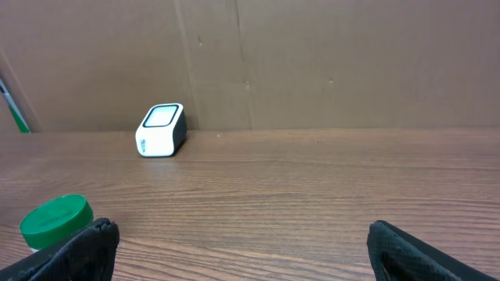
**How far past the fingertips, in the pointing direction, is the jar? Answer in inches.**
5.5

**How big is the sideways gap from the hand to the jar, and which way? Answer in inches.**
left: 8.4

